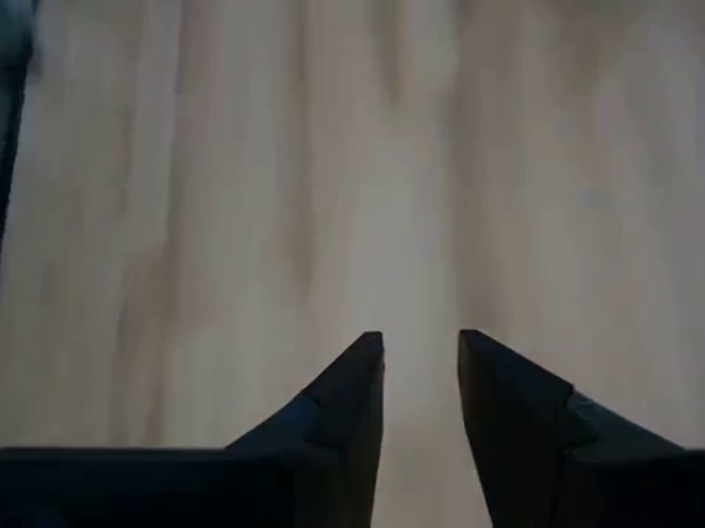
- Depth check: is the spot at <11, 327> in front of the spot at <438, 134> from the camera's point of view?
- No
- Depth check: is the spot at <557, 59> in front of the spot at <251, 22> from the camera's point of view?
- Yes
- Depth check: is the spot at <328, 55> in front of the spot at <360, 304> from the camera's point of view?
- No
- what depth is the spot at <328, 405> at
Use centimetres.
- 6.9 centimetres
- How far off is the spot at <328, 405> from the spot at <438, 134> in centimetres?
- 35.6 centimetres
